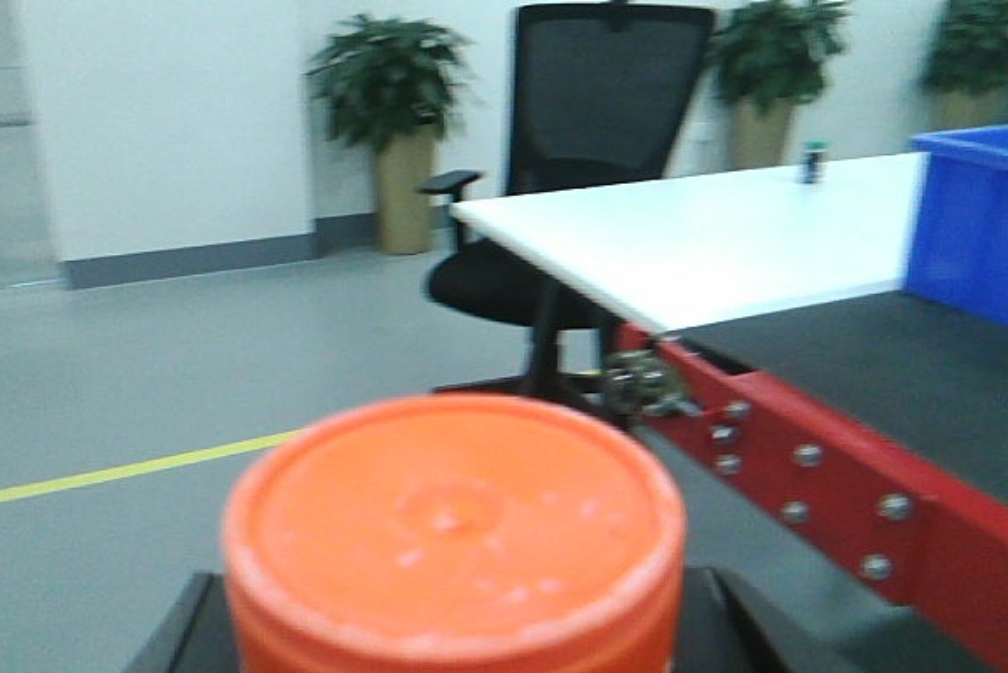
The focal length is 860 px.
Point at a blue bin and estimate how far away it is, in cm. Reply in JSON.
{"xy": [961, 219], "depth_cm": 90.9}
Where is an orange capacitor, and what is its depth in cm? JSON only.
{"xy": [453, 593], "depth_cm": 7.7}
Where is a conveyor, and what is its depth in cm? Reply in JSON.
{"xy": [834, 436], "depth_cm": 71.9}
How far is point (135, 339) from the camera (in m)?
3.84
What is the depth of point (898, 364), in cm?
84.0
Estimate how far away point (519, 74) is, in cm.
263.6
